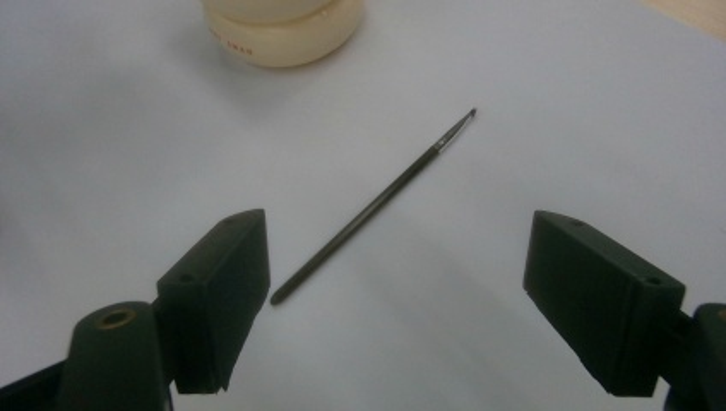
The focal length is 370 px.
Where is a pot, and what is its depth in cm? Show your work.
Pixel: (283, 28)
Edges: (214, 34), (351, 34)
Apparent size = 351 - 214 = 137 px
Physical size ≈ 8.4 cm
Depth = focal length * physical size / apparent size = 370 * 8.4 / 137 = 22.7 cm
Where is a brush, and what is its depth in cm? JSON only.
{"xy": [377, 206], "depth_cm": 19.6}
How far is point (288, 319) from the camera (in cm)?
17.5
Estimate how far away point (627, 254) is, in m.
0.074
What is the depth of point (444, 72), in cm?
23.3
